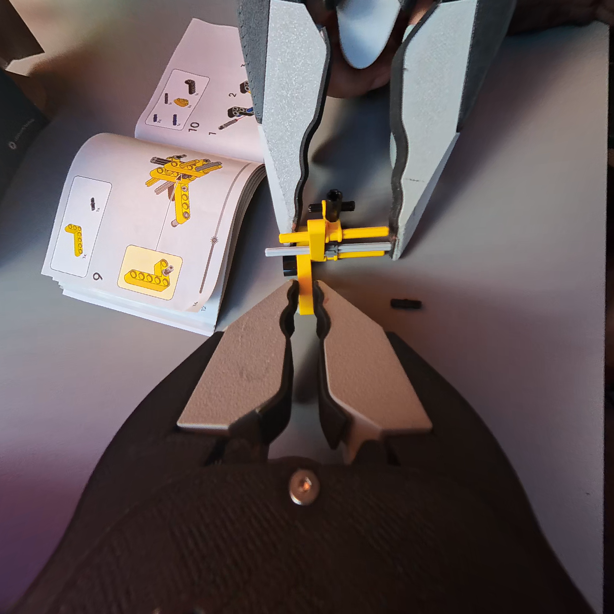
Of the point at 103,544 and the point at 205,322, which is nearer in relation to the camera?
the point at 103,544

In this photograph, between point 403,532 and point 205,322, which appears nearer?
point 403,532

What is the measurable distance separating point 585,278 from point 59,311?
1.031ft

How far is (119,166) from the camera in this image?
144 millimetres

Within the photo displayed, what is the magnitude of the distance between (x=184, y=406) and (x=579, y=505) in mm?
187

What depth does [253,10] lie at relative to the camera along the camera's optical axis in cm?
10.0

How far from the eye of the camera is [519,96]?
182mm

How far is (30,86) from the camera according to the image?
19.5 centimetres

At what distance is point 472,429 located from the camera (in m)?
0.064

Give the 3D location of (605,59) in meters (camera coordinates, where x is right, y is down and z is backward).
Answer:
(0.215, -0.179, -0.186)

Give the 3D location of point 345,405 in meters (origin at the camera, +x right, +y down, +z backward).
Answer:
(0.010, 0.026, -0.069)

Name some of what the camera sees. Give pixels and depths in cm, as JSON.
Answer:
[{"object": "open instruction booklet", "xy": [133, 216], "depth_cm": 13.9}, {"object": "grey table", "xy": [498, 365], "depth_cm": 14.2}, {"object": "loose black pin", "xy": [406, 303], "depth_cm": 14.7}]

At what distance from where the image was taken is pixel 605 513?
0.132 m

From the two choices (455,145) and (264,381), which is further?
(455,145)

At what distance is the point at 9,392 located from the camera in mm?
147

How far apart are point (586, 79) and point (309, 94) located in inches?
8.70

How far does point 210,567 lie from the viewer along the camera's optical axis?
0.133 ft

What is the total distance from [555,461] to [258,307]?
166 millimetres
